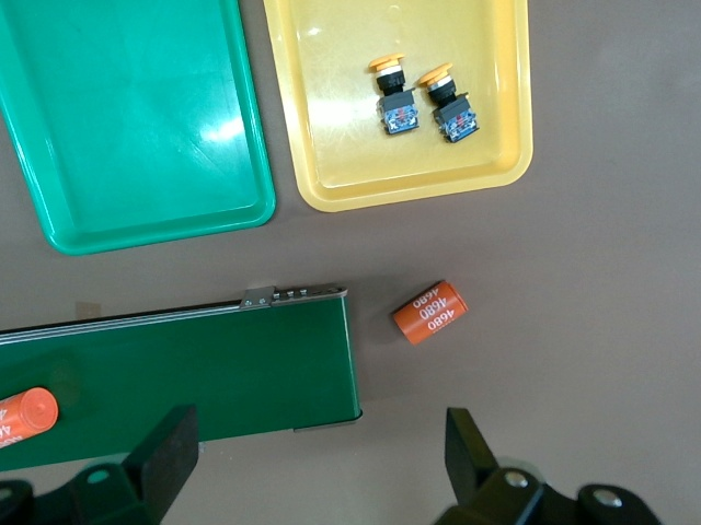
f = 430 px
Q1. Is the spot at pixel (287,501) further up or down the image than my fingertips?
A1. The spot at pixel (287,501) is further down in the image.

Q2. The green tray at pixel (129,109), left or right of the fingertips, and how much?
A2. About 22.6 centimetres to the left, I think.

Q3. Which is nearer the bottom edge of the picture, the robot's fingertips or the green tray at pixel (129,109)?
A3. The robot's fingertips are closer to the bottom edge than the green tray at pixel (129,109).

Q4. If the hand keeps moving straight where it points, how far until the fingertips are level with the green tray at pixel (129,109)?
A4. 31.3 centimetres more.

